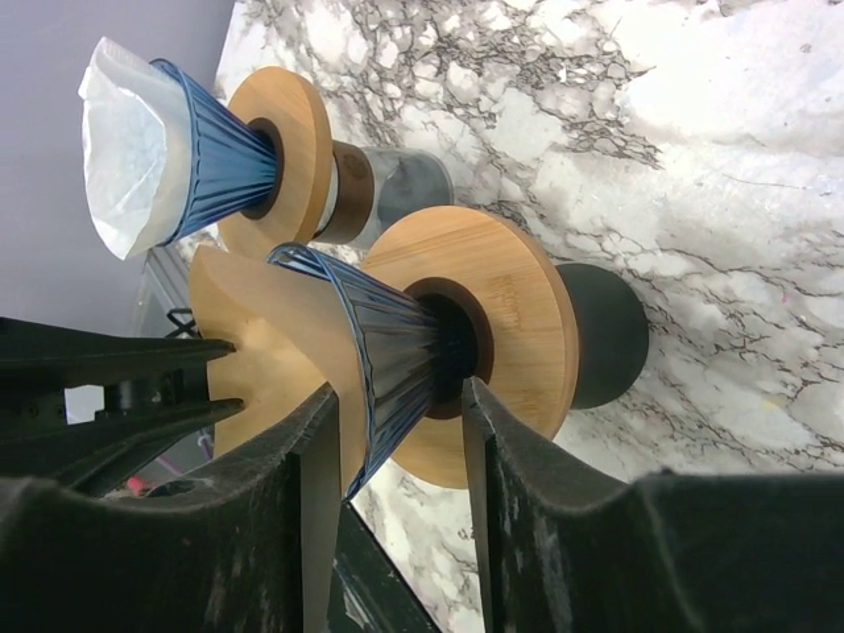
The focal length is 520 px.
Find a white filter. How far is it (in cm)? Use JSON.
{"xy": [136, 118], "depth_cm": 23.7}
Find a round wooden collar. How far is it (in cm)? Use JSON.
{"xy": [470, 247], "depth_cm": 20.9}
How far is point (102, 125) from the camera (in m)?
0.286
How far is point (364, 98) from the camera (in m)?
0.459
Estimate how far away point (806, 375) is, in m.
0.252
